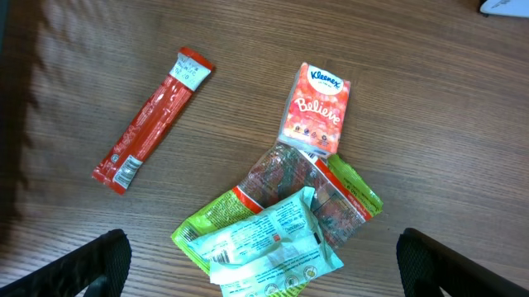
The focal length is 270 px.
The distance separating the red stick packet @ (114, 172) from the fingertips is 8.3 inches.
